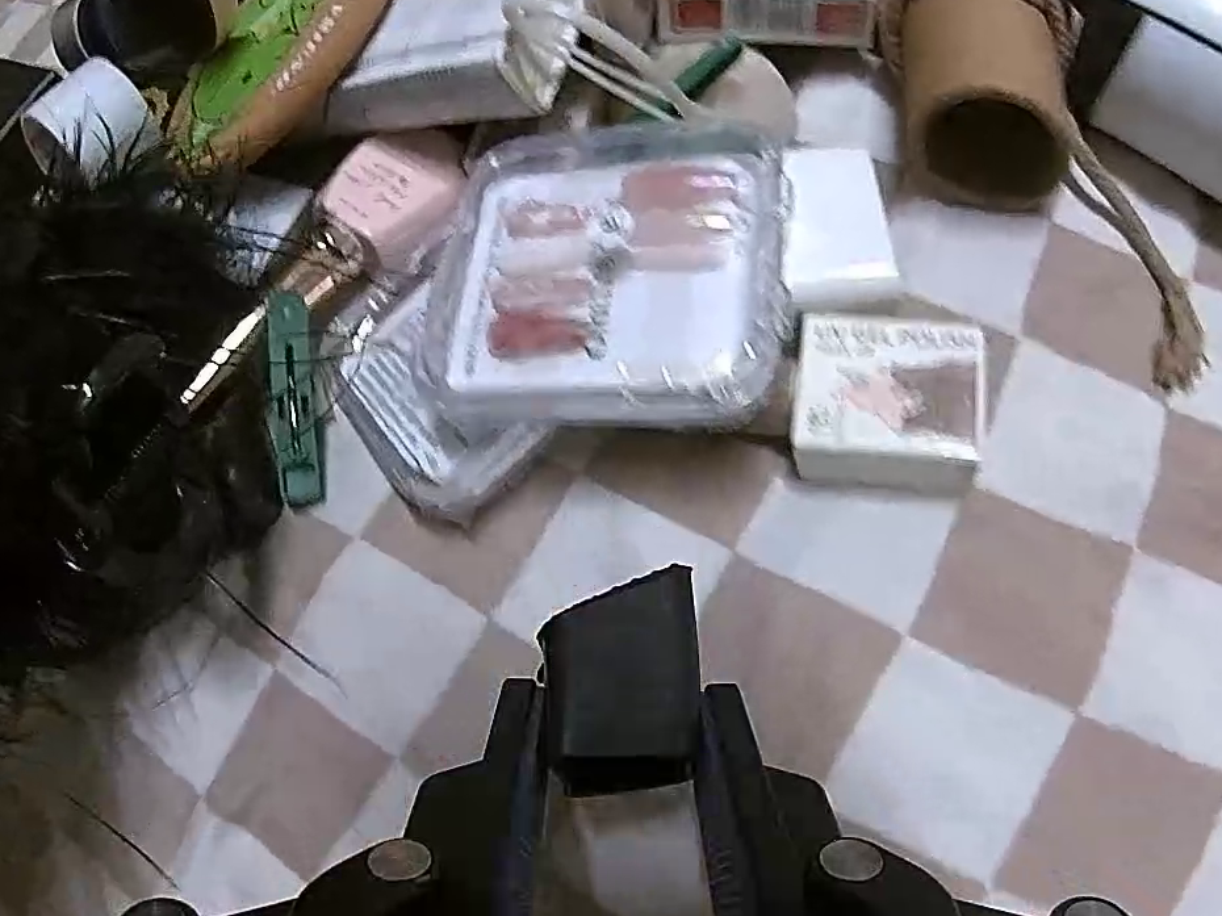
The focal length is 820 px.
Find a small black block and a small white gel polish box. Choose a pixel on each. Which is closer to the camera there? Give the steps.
Small black block: at (622, 680), depth ~ 10.9 cm
Small white gel polish box: at (888, 402), depth ~ 15.4 cm
Compare the depths: 10.9 < 15.4
Closer to the camera: small black block
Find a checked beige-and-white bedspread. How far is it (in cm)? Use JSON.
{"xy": [1205, 715], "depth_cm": 13.0}
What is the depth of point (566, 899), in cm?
14.8
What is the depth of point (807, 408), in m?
0.159
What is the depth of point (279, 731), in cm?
17.2
